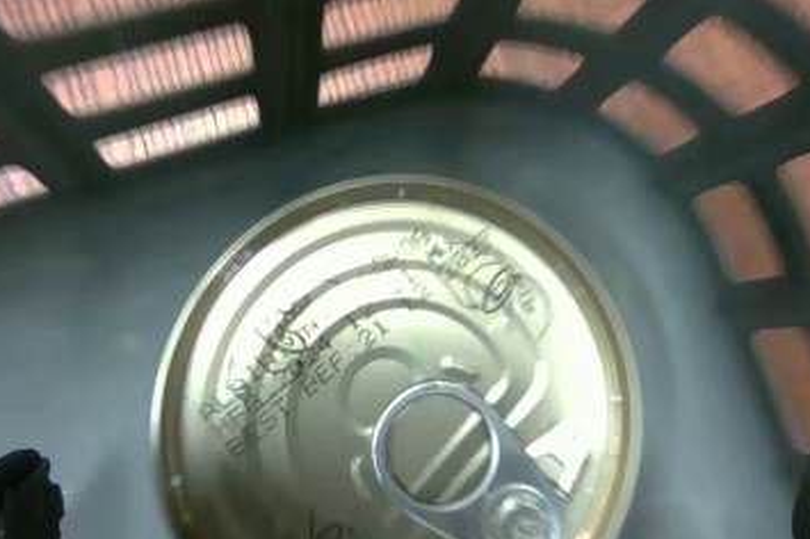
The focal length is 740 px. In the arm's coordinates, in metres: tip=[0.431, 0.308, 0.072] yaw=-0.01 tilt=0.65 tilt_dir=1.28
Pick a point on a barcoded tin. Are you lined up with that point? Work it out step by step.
Barcoded tin: at (398, 295)
Spot straight below the gripper: (393, 463)
Gap right in the image ~ 0.001 m
Gap up in the image ~ 0.027 m
Image right, in the arm's axes = (cos(yaw), sin(yaw)) = (cos(-0.01), sin(-0.01)) = (1.000, -0.010)
Image up, in the arm's axes = (-sin(yaw), cos(yaw)) = (0.010, 1.000)
Move = gap right * image right + gap up * image up = 0.001 * (1.000, -0.010) + 0.027 * (0.010, 1.000) = (0.001, 0.027) m
Goal = tip + move = (0.431, 0.308) + (0.001, 0.027) = (0.432, 0.335) m
Distance to move = sqrt(0.001**2 + 0.027**2) = 0.027 m
Lined up (within 0.02 m)? 0.027 >= 0.02, so no
